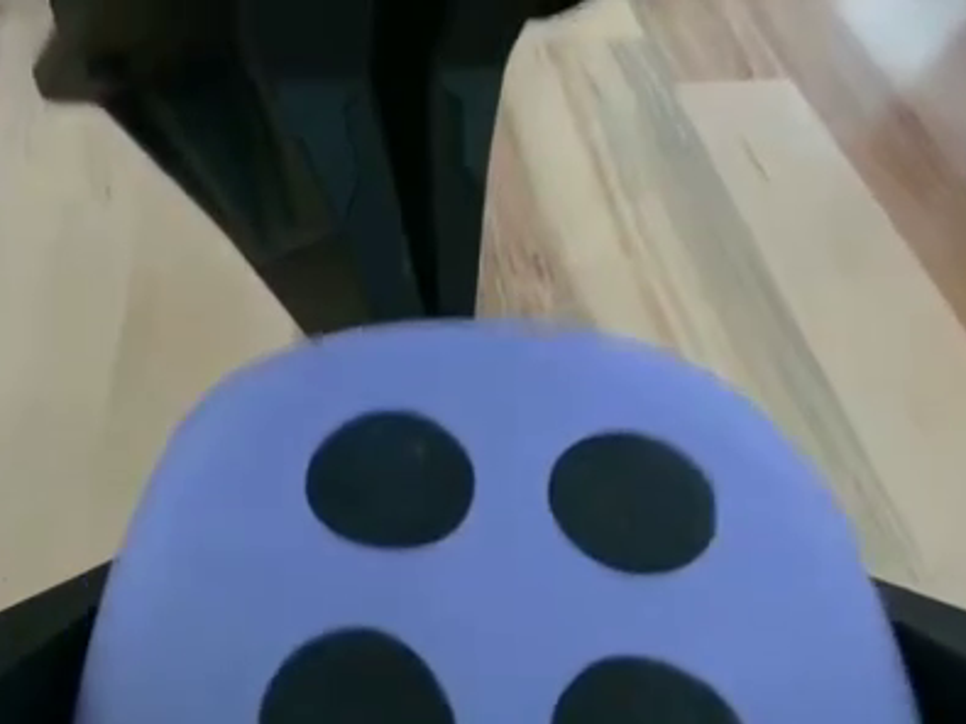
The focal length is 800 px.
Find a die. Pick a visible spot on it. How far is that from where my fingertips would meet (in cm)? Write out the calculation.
Where the fingertips would meet: pixel (477, 580), depth ≈ 10.9 cm
Die: pixel (487, 622), depth ≈ 7.2 cm
Forward = object depth − fingertip depth = 7.2 − 10.9 = -3.7 cm
Right of the fingertips ≈ -0.3 cm
Down from the fingertips ≈ -0.2 cm
Distance = √(forward² + right² + down²) = √((-3.7)² + (-0.3)² + (-0.2)²) = 3.7 cm
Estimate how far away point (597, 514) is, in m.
0.08
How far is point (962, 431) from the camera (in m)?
0.19
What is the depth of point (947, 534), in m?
0.17
